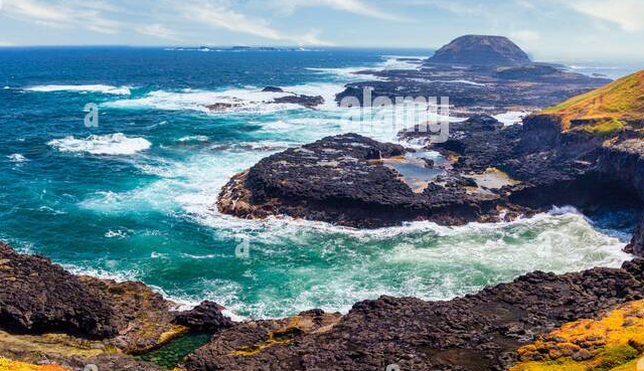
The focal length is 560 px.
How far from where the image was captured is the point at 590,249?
53.8m

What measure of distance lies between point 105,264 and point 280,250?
15.2 meters

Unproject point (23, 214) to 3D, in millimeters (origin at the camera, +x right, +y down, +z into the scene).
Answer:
(-31059, 2966, 64386)

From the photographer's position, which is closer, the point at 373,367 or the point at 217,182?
the point at 373,367

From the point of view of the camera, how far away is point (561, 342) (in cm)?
3348

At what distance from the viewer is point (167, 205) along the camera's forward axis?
223ft

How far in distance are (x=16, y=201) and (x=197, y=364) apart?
43.2 m

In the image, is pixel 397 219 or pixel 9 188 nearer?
pixel 397 219

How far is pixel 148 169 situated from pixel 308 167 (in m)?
23.4

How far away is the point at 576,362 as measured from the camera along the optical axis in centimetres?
3104

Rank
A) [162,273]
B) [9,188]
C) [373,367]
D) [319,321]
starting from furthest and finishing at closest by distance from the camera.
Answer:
[9,188]
[162,273]
[319,321]
[373,367]

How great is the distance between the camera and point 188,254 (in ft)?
179

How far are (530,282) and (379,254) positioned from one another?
15581mm

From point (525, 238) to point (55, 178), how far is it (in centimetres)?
6004

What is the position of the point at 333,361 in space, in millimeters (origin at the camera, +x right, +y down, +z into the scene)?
(890, 10691, 34830)

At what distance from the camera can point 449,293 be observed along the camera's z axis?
46032 millimetres

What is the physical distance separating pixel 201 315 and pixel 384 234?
76.1ft

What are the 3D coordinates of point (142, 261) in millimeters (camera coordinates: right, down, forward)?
(-15625, 6740, 52943)

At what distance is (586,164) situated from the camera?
2835 inches

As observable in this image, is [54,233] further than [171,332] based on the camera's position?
Yes

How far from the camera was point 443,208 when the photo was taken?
63.0 metres

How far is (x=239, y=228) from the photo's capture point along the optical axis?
61.0 metres

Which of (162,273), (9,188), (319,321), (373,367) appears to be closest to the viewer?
(373,367)
